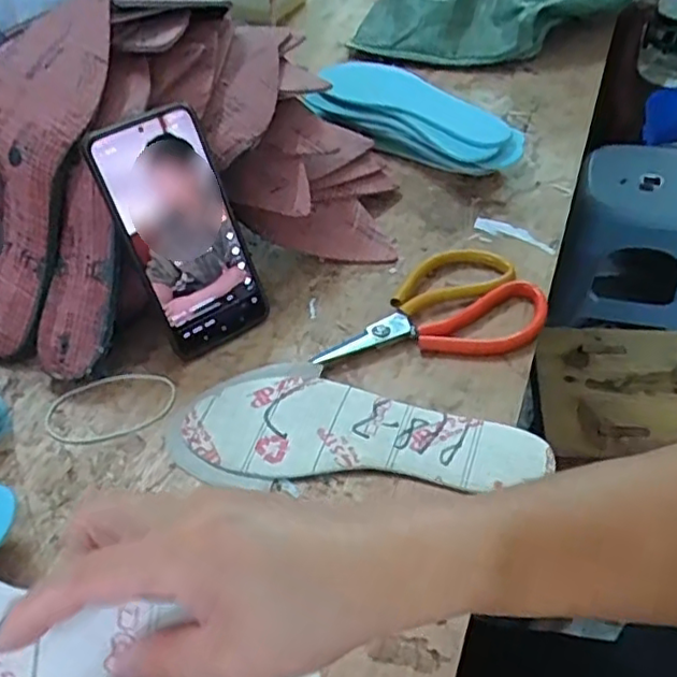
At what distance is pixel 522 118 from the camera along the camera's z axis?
0.717 metres

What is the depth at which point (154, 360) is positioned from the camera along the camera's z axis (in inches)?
19.62

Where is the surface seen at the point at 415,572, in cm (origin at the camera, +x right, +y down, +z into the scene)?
(2.9, 8.7, 25.7)

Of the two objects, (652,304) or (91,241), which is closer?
(91,241)

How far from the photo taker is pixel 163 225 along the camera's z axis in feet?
1.530

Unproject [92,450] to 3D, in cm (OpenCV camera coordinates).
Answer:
(-16.0, 7.3, 44.8)

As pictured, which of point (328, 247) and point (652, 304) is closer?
point (328, 247)

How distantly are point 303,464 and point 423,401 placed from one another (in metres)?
0.094

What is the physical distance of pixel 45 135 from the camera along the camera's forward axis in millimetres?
441

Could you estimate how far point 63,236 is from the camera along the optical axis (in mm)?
475

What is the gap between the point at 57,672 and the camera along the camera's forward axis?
27.1 centimetres

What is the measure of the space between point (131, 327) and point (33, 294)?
0.229ft

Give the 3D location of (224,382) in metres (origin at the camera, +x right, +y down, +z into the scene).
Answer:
(-0.079, 0.030, 0.476)

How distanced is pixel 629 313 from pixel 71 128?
1211 mm

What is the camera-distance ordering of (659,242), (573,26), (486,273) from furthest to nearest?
(659,242) > (573,26) > (486,273)

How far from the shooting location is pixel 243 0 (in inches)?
34.21

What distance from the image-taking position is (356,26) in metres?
0.851

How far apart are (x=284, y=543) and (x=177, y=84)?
14.23 inches

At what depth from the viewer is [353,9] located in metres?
0.876

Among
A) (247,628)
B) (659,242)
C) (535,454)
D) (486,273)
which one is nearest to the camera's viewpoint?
(247,628)

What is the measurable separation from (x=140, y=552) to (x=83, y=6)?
0.399 meters
